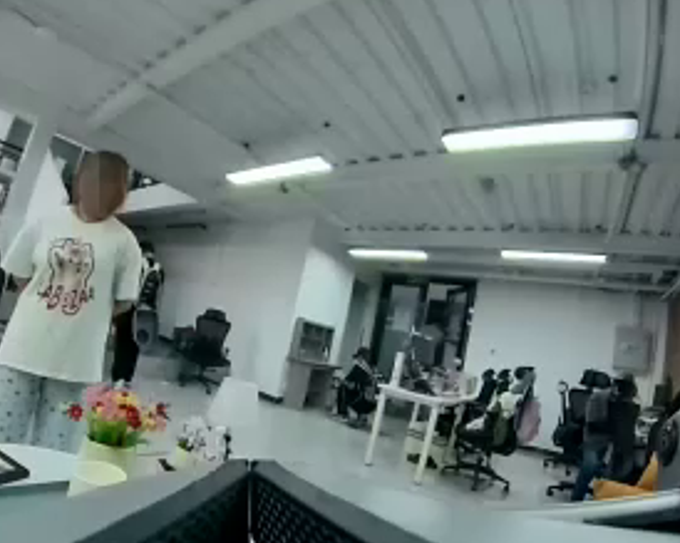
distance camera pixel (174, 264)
Somewhere near 232.9 in.
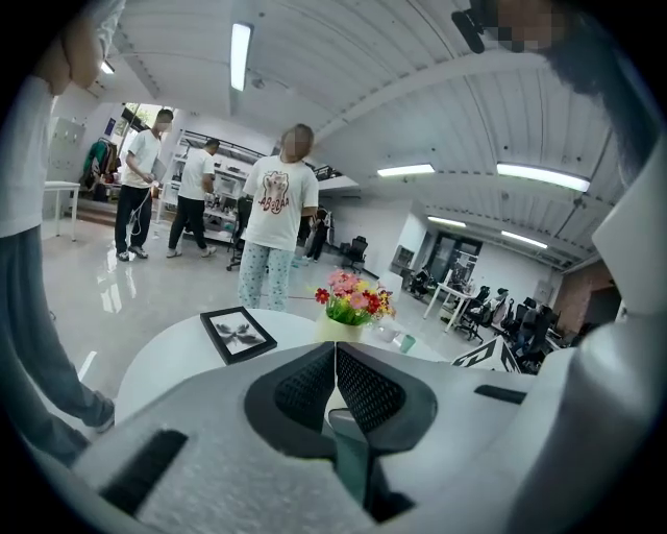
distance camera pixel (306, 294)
Somewhere near 86.2 in.
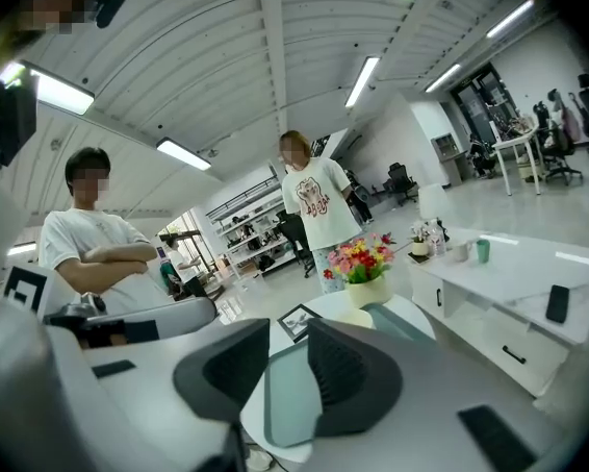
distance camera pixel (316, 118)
Somewhere near 124.2 in.
